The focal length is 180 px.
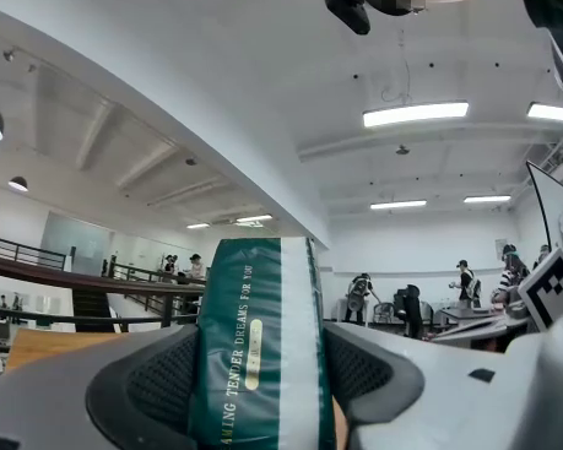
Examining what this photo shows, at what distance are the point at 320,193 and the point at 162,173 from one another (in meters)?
4.364

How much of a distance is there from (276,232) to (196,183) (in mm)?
3015

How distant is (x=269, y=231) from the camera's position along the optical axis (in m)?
6.322

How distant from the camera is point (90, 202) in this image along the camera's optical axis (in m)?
4.005

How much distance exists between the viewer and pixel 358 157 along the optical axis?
3537mm

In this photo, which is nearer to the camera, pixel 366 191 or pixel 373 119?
pixel 373 119

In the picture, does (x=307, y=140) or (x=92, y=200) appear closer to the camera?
(x=307, y=140)

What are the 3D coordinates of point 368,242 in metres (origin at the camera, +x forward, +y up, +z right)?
(5.124, -0.471, 2.506)

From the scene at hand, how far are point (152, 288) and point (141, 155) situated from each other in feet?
14.710

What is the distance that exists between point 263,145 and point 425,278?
518.4cm

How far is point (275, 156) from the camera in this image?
2640 mm

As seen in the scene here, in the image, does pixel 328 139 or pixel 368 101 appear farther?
pixel 328 139

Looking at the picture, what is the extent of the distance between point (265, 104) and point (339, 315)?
5211 millimetres

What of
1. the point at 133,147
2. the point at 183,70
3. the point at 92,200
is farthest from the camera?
the point at 92,200

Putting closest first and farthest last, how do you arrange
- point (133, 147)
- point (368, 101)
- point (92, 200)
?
point (368, 101), point (133, 147), point (92, 200)

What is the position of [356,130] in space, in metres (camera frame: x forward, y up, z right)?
(3.020, 1.659, 1.329)

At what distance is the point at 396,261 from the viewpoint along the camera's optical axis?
4.700 metres

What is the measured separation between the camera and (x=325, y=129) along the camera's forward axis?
306.5 cm

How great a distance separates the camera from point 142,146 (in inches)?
138.25

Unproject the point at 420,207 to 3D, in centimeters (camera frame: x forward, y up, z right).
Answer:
(468.3, 52.2, 391.6)

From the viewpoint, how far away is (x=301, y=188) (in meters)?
3.550

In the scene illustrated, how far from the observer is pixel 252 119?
2.165 metres

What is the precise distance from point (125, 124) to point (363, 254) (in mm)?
6644
